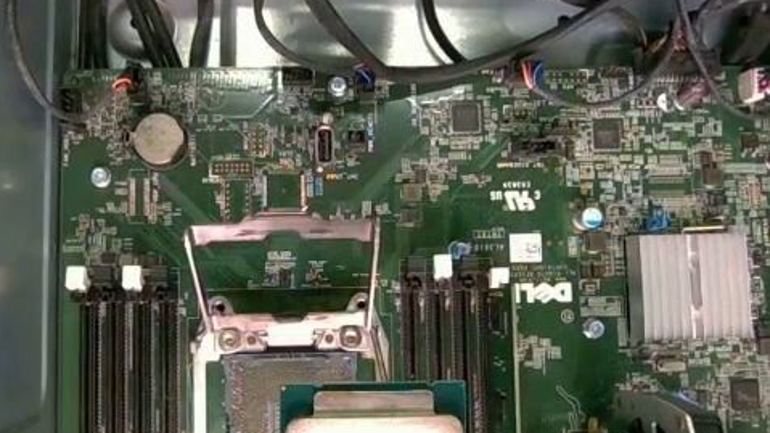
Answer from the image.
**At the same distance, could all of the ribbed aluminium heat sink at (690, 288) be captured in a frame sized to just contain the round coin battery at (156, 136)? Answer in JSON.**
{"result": "no"}

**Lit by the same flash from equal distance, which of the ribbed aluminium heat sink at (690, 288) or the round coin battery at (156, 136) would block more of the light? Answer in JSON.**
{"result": "the ribbed aluminium heat sink"}

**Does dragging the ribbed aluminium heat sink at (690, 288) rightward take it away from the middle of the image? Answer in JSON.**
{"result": "yes"}

